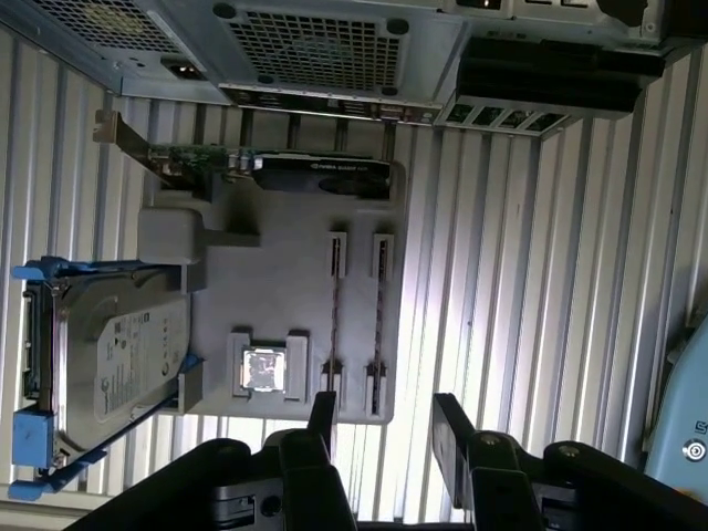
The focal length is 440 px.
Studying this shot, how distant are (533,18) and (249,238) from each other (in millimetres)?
242

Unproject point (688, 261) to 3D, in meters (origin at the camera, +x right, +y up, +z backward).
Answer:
(0.276, 0.007, -0.358)

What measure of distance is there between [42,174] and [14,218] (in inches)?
1.78

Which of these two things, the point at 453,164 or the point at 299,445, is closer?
the point at 299,445

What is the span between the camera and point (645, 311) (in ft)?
1.18

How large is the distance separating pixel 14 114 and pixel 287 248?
257 mm

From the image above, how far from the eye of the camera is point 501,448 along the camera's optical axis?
10.6 cm

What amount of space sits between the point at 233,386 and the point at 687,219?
0.40 m

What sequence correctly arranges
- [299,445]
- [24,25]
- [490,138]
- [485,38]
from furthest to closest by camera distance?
[490,138]
[24,25]
[485,38]
[299,445]

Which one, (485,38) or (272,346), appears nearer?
(485,38)

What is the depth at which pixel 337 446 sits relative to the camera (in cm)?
37.3

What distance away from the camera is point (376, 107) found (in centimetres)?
31.7

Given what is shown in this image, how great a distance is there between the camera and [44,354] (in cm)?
21.5

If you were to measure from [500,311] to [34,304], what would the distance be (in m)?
0.32

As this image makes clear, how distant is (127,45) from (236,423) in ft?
0.97

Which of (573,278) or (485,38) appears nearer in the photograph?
(485,38)

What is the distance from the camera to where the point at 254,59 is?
0.26 m

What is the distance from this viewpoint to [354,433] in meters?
0.37

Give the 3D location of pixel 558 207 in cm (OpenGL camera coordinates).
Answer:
(16.6, 5.1, -35.6)

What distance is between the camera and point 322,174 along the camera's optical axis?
284mm

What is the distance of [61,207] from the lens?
0.37 m

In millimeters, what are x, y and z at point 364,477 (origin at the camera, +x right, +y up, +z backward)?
(8, -178, -374)

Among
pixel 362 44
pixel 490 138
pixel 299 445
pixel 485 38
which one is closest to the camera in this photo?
pixel 299 445
